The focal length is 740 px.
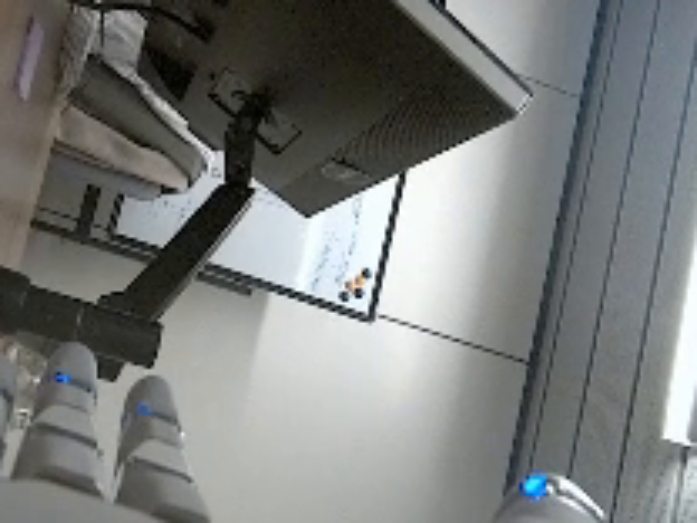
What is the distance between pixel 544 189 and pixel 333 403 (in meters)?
0.97

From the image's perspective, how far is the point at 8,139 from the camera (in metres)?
0.76

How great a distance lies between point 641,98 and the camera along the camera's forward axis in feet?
8.04

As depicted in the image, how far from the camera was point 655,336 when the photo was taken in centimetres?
212.7

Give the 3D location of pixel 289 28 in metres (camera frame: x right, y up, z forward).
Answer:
(-0.067, 0.219, 0.774)

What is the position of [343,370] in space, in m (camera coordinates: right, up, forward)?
(-0.035, -0.321, 2.363)

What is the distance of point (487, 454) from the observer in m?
2.49

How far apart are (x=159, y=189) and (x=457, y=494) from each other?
54.94 inches

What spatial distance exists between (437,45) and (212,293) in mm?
1656

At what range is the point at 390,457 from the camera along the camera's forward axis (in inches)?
93.83

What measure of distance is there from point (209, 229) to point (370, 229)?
1.33 m

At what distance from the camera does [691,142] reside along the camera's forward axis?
2219 mm

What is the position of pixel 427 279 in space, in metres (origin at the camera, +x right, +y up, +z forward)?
(0.227, -0.061, 2.484)

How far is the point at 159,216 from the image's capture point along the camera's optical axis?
6.226 feet

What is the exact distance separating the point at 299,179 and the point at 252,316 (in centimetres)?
127.8

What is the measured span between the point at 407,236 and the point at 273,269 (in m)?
0.58

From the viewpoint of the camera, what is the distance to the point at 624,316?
225.0 centimetres

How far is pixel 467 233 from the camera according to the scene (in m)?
2.54
